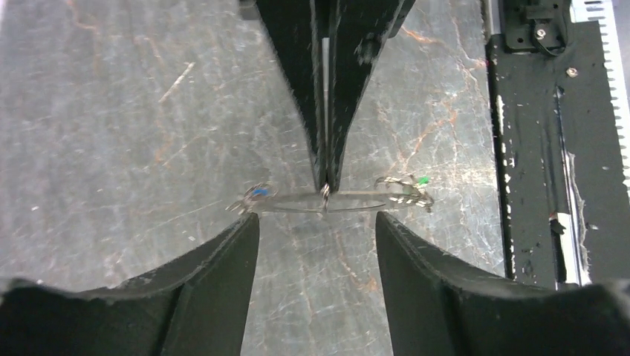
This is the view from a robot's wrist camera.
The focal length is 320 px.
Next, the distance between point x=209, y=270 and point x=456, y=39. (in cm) Close to 40.1 centimetres.
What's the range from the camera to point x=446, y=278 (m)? Around 0.075 metres.
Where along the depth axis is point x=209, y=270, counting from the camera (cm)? The depth is 8.3 centimetres.
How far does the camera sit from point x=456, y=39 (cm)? I'd estimate 38.0 centimetres.
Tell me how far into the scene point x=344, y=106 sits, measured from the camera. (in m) 0.125 metres from the camera.
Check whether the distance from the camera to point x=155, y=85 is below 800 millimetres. yep
